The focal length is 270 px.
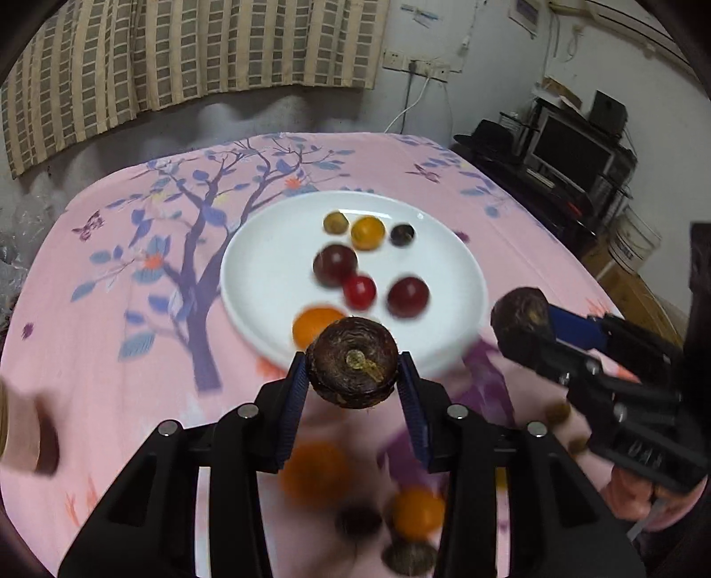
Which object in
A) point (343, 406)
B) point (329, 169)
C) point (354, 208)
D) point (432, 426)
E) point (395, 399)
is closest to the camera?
point (432, 426)

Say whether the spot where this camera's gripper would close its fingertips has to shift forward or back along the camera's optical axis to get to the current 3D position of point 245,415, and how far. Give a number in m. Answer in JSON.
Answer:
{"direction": "back", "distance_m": 0.056}

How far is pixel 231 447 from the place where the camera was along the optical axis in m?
0.06

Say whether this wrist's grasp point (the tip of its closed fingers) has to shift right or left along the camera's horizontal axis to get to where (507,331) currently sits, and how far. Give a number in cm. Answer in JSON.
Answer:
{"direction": "right", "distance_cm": 7.5}

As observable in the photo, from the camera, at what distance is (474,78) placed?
907mm

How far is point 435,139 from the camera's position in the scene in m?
1.11

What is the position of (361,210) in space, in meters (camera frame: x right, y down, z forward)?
(0.012, -0.104, 0.337)

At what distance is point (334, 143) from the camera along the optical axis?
1.705 ft

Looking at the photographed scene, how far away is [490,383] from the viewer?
0.21 m

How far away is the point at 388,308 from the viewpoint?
0.25 meters

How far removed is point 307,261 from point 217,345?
12.6cm

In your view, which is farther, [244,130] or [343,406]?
[244,130]

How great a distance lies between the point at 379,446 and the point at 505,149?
1.27 meters

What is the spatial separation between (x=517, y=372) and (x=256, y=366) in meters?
0.24

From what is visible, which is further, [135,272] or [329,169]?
[329,169]

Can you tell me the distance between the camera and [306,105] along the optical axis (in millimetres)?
818

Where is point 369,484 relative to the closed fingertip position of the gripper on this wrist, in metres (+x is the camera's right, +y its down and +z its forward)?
(0.012, 0.096, 0.023)

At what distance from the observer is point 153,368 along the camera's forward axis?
7.14 inches

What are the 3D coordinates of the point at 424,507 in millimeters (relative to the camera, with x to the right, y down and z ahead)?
(44, 130, 124)

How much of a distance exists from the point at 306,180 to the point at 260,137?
0.699 feet

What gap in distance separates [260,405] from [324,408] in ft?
0.37

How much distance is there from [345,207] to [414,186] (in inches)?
6.81

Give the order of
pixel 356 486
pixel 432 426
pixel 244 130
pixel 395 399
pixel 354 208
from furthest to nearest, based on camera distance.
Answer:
pixel 244 130, pixel 354 208, pixel 395 399, pixel 356 486, pixel 432 426

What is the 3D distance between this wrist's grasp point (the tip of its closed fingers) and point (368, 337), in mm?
23

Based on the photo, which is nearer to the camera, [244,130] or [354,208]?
[354,208]

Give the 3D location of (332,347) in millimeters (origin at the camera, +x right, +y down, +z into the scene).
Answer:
(-8, 23, 112)

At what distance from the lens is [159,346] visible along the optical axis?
0.20 meters
